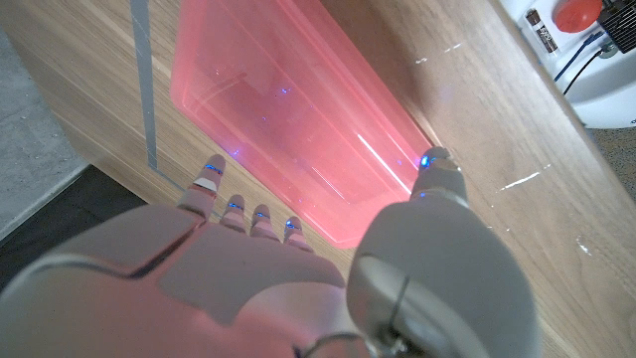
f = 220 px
Find the distance between the surface at (100, 16) and the surface at (69, 148).
A. 54.8 cm
B. 94.2 cm
Answer: A. 54.8 cm
Find the distance between the surface at (61, 101) and the surface at (147, 171).
A. 133.4 cm
B. 34.8 cm
C. 17.8 cm
D. 68.1 cm
Answer: C. 17.8 cm
Find the distance between the surface at (383, 79) and the surface at (452, 54).
A. 1.8 cm
B. 1.2 cm
C. 2.7 cm
D. 4.0 cm
Answer: D. 4.0 cm
Which is nearer to the camera, would you say: the surface at (61, 101) or the surface at (383, 79)?
A. the surface at (61, 101)
B. the surface at (383, 79)
Answer: B. the surface at (383, 79)
What depth does the camera see the surface at (147, 171) at?
A. 92.0 cm
B. 45.9 cm
C. 184.4 cm
D. 22.9 cm
Answer: B. 45.9 cm
Is the surface at (52, 46) nearer than 20 cm to the camera or not?
A. Yes
B. No
Answer: B. No
How far does the camera sit from the surface at (69, 148)?
A. 138.7 cm
B. 36.7 cm
C. 57.2 cm
D. 89.1 cm
Answer: C. 57.2 cm
Depth-wise, how much farther is the surface at (100, 16) than the surface at (452, 54)?
A. 9.8 cm
B. 14.2 cm
Answer: A. 9.8 cm
